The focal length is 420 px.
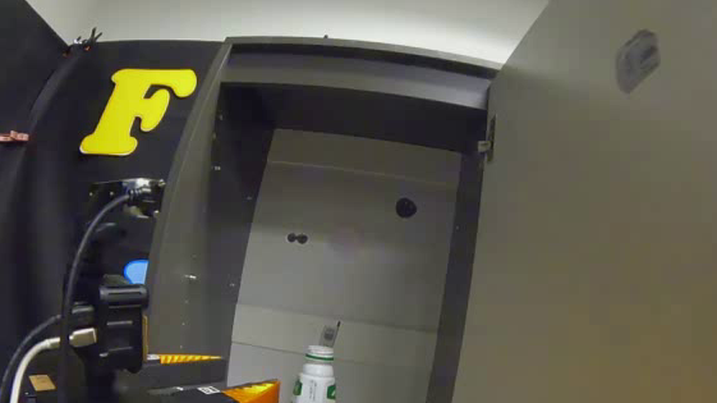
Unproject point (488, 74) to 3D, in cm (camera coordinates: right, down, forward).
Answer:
(16.9, -20.1, 51.3)

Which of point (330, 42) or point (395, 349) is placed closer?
point (330, 42)

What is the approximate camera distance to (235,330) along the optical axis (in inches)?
24.77

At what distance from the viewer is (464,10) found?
1467mm

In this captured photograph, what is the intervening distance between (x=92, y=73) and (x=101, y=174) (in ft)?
1.316

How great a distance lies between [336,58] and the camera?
523 millimetres

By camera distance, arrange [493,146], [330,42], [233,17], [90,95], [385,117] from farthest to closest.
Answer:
[233,17] → [90,95] → [385,117] → [330,42] → [493,146]

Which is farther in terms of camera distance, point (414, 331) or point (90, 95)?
point (90, 95)

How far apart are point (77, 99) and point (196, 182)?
820mm

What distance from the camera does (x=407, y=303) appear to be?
657mm

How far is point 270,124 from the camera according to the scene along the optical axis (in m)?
0.744

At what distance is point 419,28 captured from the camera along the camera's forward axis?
1.360m

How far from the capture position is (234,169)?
23.85 inches

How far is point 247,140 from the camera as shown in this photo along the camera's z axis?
0.644 m

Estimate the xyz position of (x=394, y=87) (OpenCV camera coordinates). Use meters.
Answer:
(0.043, -0.167, 0.507)

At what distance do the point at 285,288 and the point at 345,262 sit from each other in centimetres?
11.3

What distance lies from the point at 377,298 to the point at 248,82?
0.432 m

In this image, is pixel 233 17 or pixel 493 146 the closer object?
pixel 493 146

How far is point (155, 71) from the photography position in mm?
989

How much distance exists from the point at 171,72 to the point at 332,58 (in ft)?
2.266

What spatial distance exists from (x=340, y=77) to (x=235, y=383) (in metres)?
0.556

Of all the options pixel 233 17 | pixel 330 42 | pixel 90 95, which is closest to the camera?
pixel 330 42

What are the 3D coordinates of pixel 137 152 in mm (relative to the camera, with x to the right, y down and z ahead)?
(-541, -161, 905)
